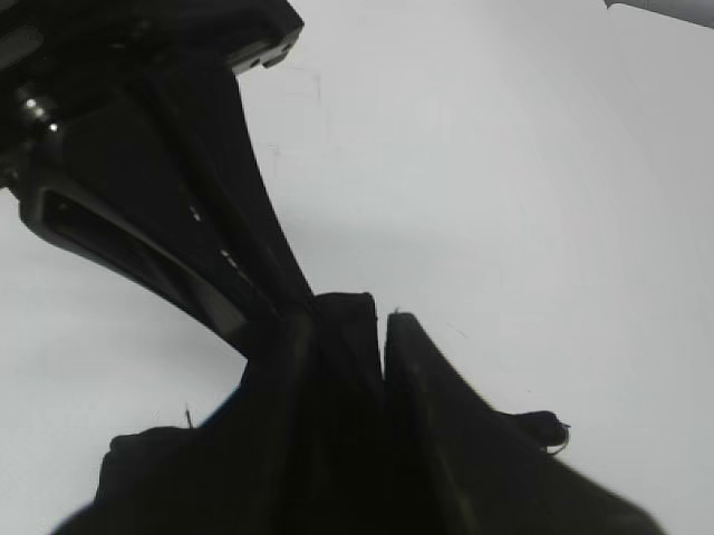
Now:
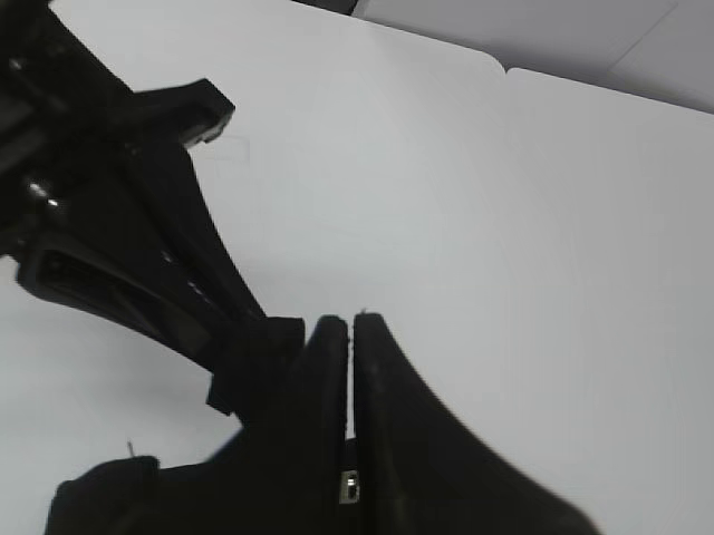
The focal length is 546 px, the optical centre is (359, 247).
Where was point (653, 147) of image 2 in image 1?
out of view
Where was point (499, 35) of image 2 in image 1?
out of view
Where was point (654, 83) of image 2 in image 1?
out of view
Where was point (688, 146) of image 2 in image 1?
out of view
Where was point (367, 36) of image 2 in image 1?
out of view
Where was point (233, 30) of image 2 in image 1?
out of view
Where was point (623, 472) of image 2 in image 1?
out of view
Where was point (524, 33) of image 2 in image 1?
out of view
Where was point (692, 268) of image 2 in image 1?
out of view
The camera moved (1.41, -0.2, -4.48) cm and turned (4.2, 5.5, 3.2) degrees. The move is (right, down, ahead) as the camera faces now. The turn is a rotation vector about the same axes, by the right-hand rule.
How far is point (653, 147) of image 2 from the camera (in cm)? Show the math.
Match in image 1: out of view, so can't triangulate
Estimated depth ≈ 60.1 cm
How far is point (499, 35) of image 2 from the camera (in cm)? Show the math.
Match in image 1: out of view, so can't triangulate
Estimated depth ≈ 57.9 cm
